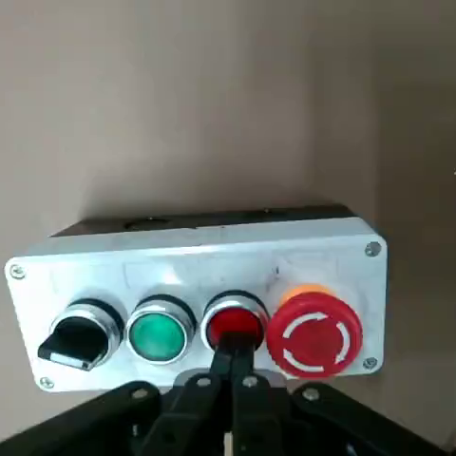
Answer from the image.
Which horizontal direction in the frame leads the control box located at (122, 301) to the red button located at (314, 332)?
Right
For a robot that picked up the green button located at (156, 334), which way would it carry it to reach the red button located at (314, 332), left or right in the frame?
Right
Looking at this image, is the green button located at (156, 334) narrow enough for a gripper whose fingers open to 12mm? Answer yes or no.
No
